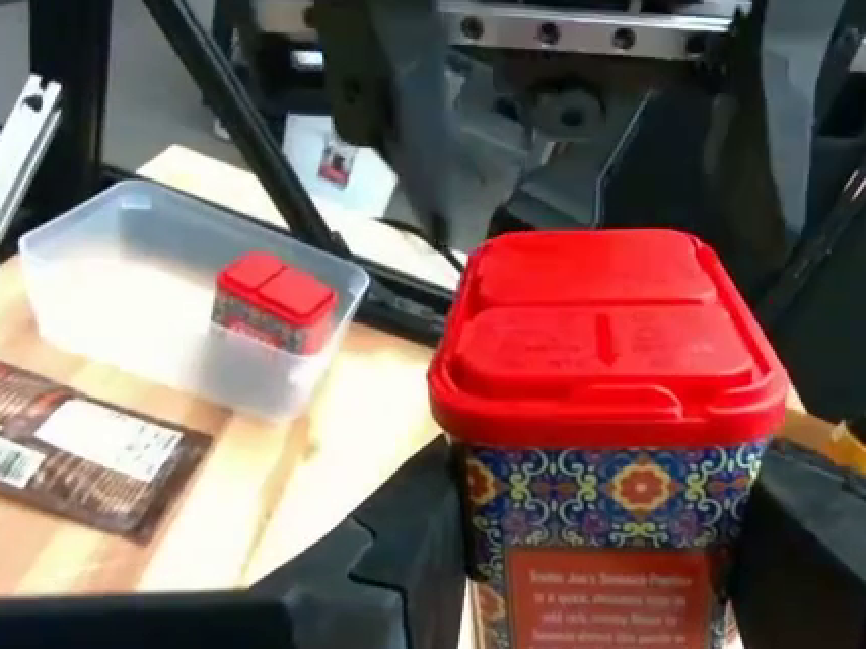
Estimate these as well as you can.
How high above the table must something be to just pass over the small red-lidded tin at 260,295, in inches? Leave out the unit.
3.3
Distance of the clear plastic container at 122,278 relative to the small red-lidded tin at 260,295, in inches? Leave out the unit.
5.9
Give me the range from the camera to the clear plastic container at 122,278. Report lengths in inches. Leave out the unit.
18.5
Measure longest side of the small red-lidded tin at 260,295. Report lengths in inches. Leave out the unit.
2.8
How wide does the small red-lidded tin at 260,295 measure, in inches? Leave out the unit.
1.9
